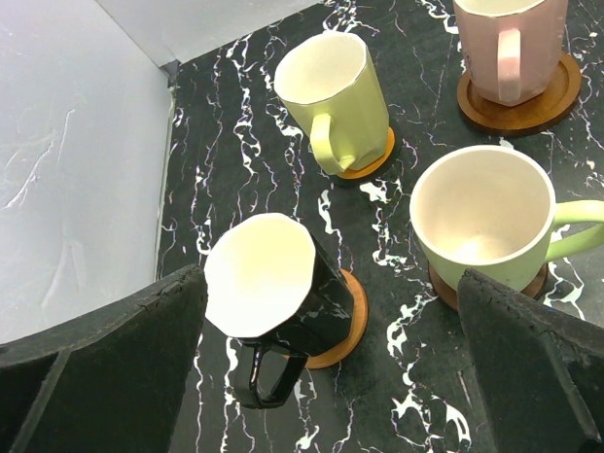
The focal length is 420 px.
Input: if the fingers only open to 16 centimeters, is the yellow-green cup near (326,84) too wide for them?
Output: no
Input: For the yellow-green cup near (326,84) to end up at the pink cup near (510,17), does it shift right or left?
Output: right
